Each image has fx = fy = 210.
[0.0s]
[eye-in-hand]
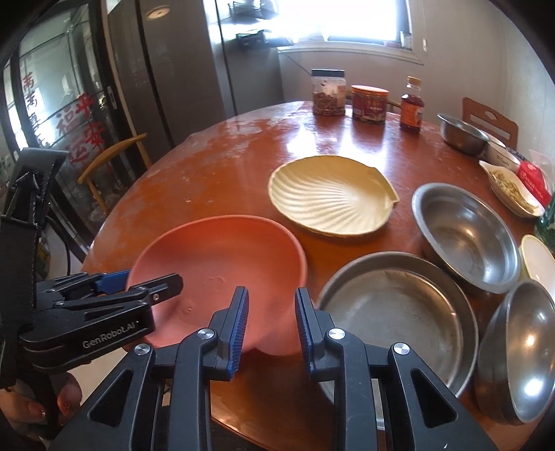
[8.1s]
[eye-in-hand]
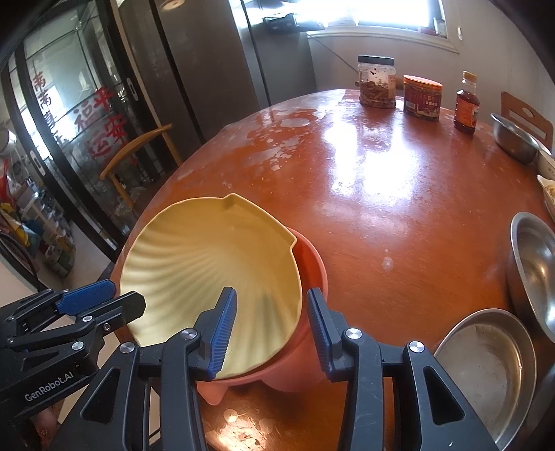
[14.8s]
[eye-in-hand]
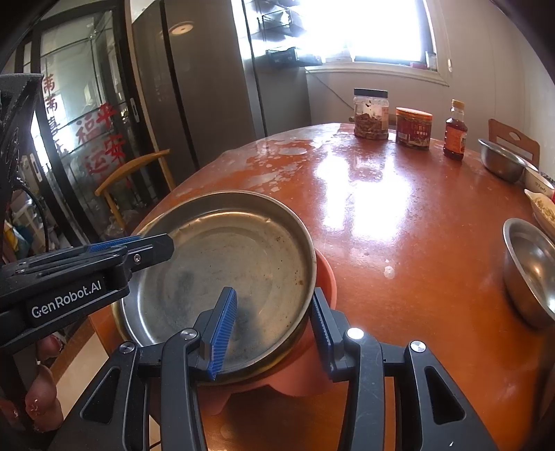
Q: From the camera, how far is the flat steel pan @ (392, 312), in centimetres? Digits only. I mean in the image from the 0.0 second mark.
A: 14.7
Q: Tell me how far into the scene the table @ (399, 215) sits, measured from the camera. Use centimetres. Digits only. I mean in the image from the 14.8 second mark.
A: 22.5
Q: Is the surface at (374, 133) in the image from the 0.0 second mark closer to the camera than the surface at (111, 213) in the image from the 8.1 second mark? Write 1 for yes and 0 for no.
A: 1
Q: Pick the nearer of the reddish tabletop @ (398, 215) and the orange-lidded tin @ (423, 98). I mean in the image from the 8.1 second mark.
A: reddish tabletop
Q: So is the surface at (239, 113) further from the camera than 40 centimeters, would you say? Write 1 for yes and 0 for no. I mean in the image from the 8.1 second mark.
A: 1
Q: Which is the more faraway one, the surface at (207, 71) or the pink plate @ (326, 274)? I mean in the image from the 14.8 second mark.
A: surface at (207, 71)
